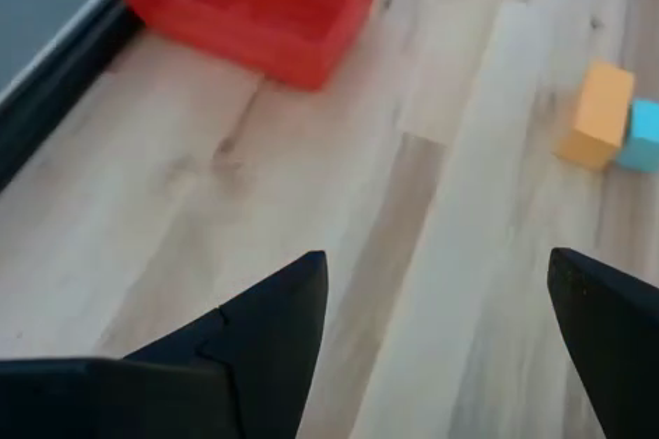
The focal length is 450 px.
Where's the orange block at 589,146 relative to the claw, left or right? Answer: right
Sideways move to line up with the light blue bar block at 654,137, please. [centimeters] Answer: 14.1 right
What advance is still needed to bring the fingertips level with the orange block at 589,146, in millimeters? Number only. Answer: 167
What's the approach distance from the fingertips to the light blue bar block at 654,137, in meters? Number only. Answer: 0.163
